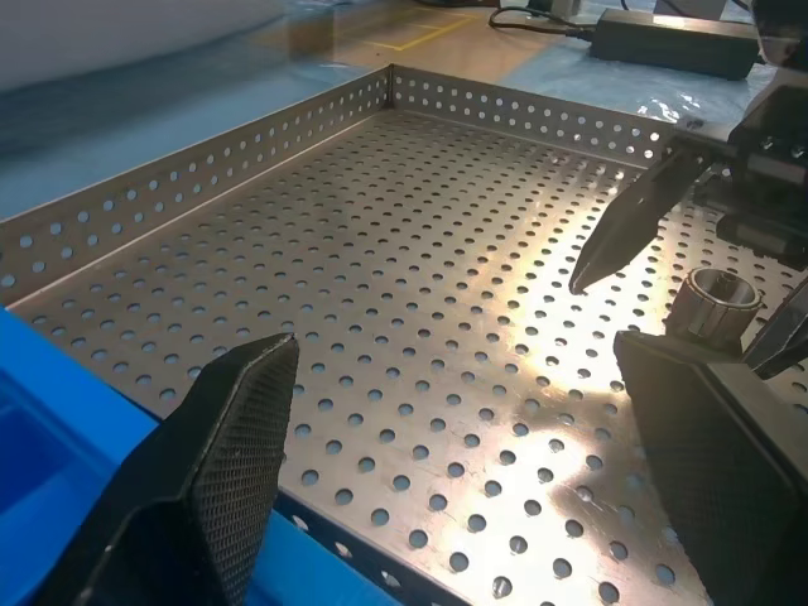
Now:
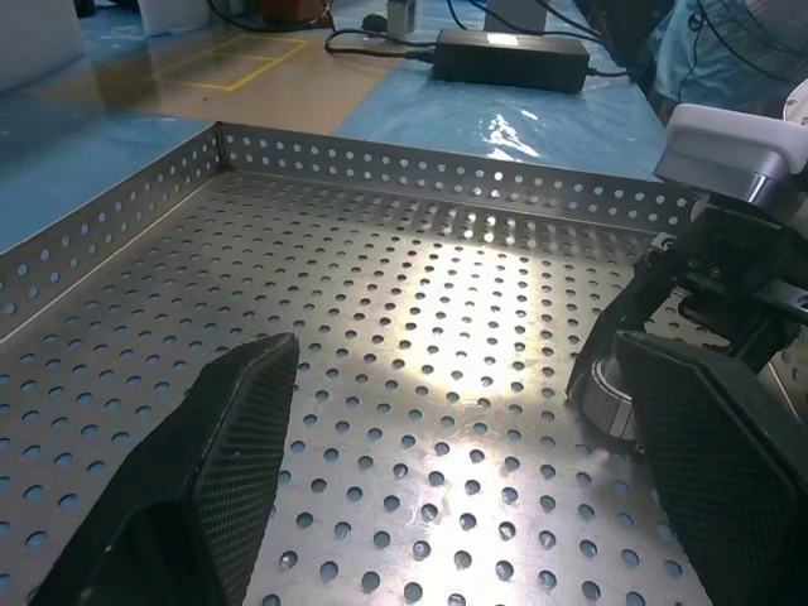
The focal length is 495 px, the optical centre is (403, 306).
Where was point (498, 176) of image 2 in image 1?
[635, 132]
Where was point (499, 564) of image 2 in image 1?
[572, 396]
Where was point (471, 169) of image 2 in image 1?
[610, 124]
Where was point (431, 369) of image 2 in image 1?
[541, 266]
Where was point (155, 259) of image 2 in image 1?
[329, 161]
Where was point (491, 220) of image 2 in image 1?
[620, 175]
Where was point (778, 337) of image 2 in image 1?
out of view
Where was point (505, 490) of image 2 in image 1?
[588, 353]
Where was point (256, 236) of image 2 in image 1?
[410, 156]
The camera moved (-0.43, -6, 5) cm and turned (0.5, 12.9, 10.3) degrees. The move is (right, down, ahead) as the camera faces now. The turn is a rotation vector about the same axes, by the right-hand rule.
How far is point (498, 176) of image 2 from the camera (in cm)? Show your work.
Same point in image 1: (635, 132)
Lens distortion: small
With the camera's turn undone = (635, 132) rotated by (-0.5, -12.9, -10.3) degrees = (479, 122)
Parallax in y = 122 - 176 = -54 px
Pixels from centre = 122 - 306 = -184 px
Depth = (focal length * move down - pixels from centre * move ahead) / parallax = (495 * (-6) - (-184) * 5) / (-54) = (-2970 - (-920)) / (-54) = -2050 / (-54) = 38.0 cm
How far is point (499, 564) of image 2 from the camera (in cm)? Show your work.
Same point in image 1: (572, 396)
Lens distortion: small
With the camera's turn undone = (572, 396) rotated by (-0.5, -12.9, -10.3) degrees = (468, 375)
Parallax in y = 375 - 564 = -189 px
Pixels from centre = 375 - 306 = 69 px
Depth = (focal length * move down - pixels from centre * move ahead) / parallax = (495 * (-6) - 69 * 5) / (-189) = (-2970 - 345) / (-189) = -3315 / (-189) = 17.5 cm
